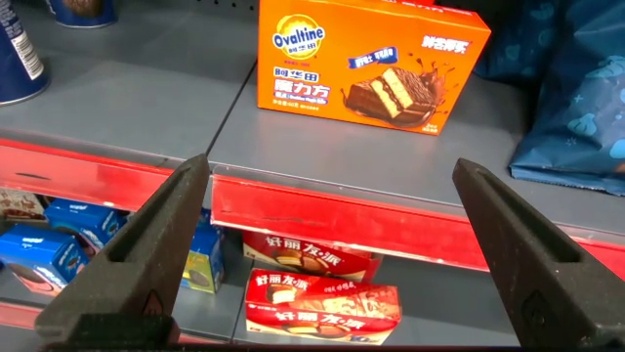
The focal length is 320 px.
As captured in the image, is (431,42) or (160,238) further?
(431,42)

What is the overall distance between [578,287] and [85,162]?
0.298 metres

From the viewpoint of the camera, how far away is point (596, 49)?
26.6cm

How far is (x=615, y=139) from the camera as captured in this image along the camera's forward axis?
0.250m

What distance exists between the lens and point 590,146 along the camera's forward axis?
0.849ft

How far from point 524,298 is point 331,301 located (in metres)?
0.474

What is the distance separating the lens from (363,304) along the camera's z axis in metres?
0.525

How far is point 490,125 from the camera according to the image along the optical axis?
34.1cm

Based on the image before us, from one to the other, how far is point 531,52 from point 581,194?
179mm

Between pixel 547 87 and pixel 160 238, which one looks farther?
pixel 547 87

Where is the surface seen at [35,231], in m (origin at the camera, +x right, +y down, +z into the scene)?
(-0.451, 0.091, 0.520)

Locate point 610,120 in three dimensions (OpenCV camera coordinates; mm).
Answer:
(237, -44, 250)

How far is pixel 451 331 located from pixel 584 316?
0.693 meters

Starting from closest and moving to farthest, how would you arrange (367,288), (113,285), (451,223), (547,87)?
(113,285) → (451,223) → (547,87) → (367,288)

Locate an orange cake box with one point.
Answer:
[366,64]

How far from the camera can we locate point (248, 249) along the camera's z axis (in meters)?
0.660

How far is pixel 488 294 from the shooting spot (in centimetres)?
70.0

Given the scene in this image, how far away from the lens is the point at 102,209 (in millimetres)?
556
